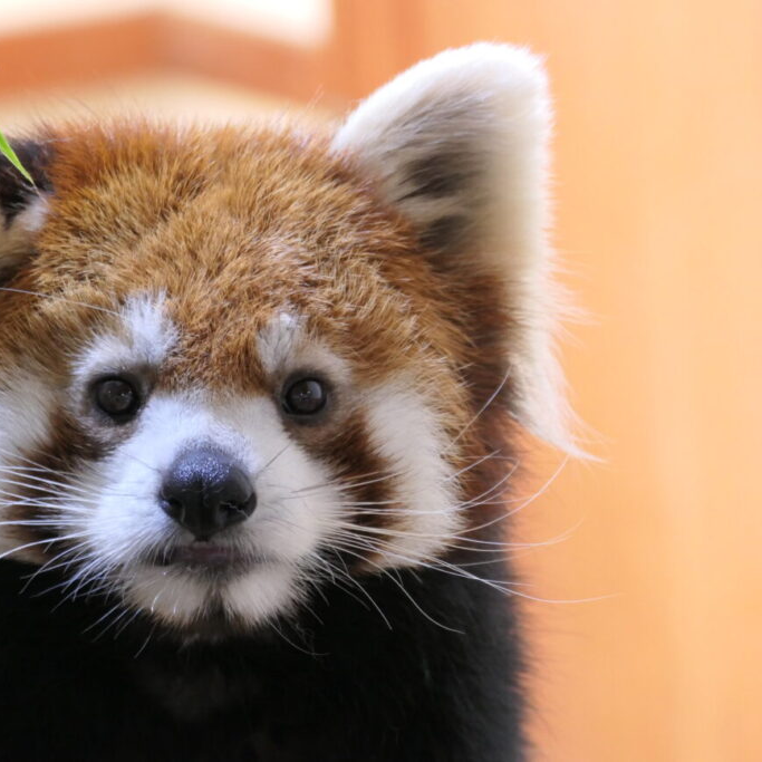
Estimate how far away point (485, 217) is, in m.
1.70
